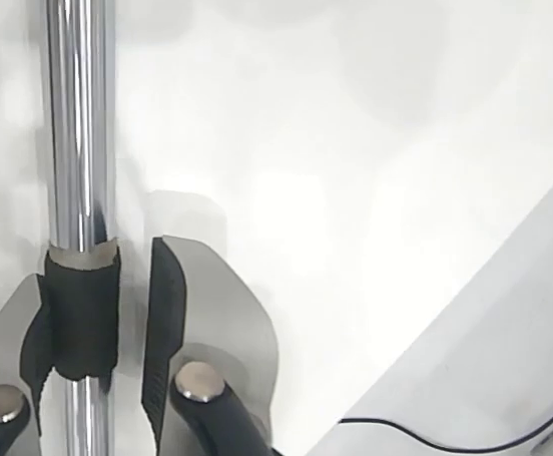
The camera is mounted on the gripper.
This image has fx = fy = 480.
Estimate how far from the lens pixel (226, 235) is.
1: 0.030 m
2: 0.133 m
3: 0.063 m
2
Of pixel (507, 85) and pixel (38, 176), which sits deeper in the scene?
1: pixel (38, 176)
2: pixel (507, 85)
2
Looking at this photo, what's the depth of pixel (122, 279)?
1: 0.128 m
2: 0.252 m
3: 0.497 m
1
